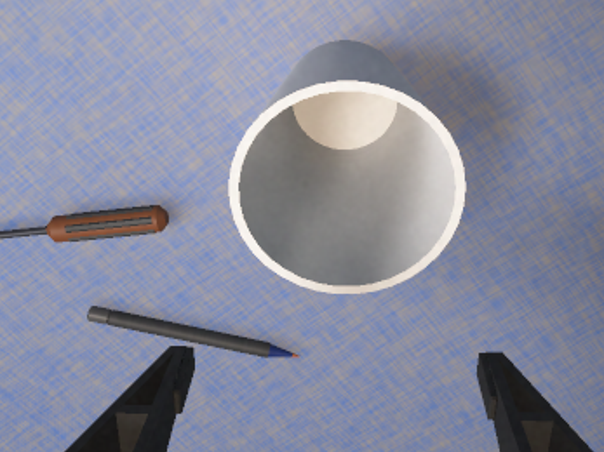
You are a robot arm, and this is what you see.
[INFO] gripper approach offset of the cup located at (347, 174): 5.5 in.
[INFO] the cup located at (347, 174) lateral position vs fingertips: Right: 0.1 in.
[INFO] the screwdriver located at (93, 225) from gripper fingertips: 7.6 in.
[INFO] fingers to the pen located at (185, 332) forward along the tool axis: 6.2 in.
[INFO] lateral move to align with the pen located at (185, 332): Left: 3.0 in.
